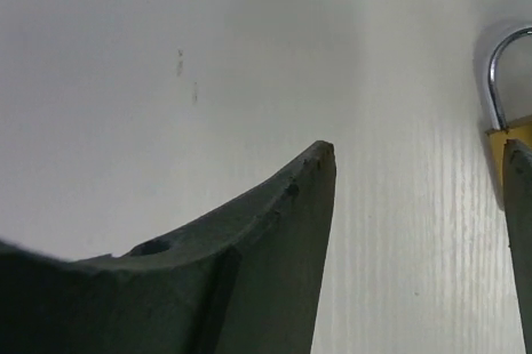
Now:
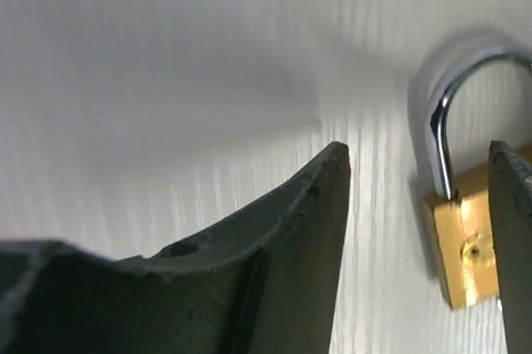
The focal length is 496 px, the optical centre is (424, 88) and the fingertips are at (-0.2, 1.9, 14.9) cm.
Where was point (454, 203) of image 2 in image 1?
[504, 132]
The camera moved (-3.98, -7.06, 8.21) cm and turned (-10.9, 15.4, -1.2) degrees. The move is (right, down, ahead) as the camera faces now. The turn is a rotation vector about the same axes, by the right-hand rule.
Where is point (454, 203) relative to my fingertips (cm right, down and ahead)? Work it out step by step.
In image 1: (504, 132)
Lens distortion: small
Without the rotation = (504, 132) rotated by (10.9, -15.4, 1.2) degrees = (369, 37)
Parallax in y = 37 - 203 = -166 px
Pixels from centre = 37 - 88 = -51 px
Depth = (focal length × move down - pixels from centre × move ahead) / parallax = (496 × (-7.06) - (-51) × 8.21) / (-166) = (-3501.76 - (-418.71)) / (-166) = -3083.05 / (-166) = 18.6 cm
Right of the camera = (x - centre x) × depth / focal length = (454 - 424) × 18.6 / 496 = 1.1 cm
Down from the camera = (y - centre y) × depth / focal length = (203 - 88) × 18.6 / 496 = 4.3 cm
Offset = (right, down, depth) - fingertips = (1.1, 4.3, 18.6) - (-0.2, 1.9, 14.9) = (1.3, 2.4, 3.7) cm
Would the fingertips close on that exact spot? no
